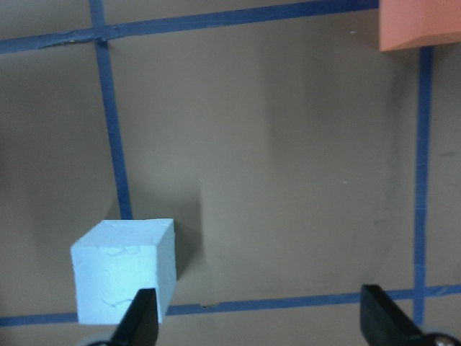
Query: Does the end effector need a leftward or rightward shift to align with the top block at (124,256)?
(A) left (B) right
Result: (A)
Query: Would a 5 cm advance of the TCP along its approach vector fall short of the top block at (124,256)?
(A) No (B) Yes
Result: (B)
